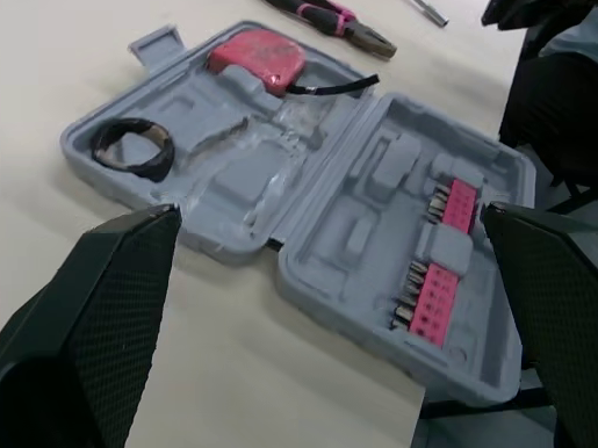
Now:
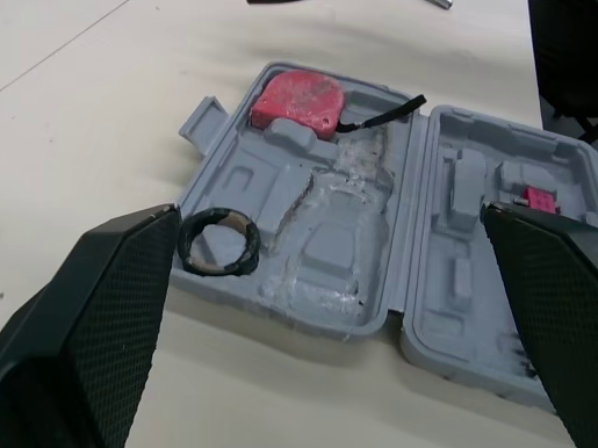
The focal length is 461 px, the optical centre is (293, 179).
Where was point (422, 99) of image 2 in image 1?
[375, 78]
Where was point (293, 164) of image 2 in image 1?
[232, 105]
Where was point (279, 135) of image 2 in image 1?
[228, 78]
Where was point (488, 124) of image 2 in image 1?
[436, 119]
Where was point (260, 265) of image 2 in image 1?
[168, 179]
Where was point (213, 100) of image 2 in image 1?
[172, 29]
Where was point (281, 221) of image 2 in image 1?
[199, 143]
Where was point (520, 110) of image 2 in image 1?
[479, 123]
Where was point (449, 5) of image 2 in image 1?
[445, 23]
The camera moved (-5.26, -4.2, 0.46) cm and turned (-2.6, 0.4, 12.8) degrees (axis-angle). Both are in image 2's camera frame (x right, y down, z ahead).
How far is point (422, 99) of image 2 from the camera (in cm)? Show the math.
Same point in image 1: (375, 78)
Lens distortion: small
Without the rotation = (375, 78) rotated by (2.6, -0.4, -12.8) degrees = (346, 41)
Shift in x = 346 − 422 = -76 px
Pixels from centre = 346 − 293 = 53 px
Depth = (focal length × move right − pixels from centre × move ahead) ÷ shift = (461 × (-5.26) − 53 × 0.46) ÷ (-76) = (-2424.86 − 24.38) ÷ (-76) = -2449.24 ÷ (-76) = 32.2 cm
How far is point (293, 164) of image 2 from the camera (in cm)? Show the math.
Same point in image 1: (232, 105)
Lens distortion: small
Without the rotation = (232, 105) rotated by (2.6, -0.4, -12.8) degrees = (211, 99)
Shift in x = 211 − 293 = -82 px
Pixels from centre = 211 − 293 = -82 px
Depth = (focal length × move right − pixels from centre × move ahead) ÷ shift = (461 × (-5.26) − (-82) × 0.46) ÷ (-82) = (-2424.86 − (-37.72)) ÷ (-82) = -2387.14 ÷ (-82) = 29.1 cm
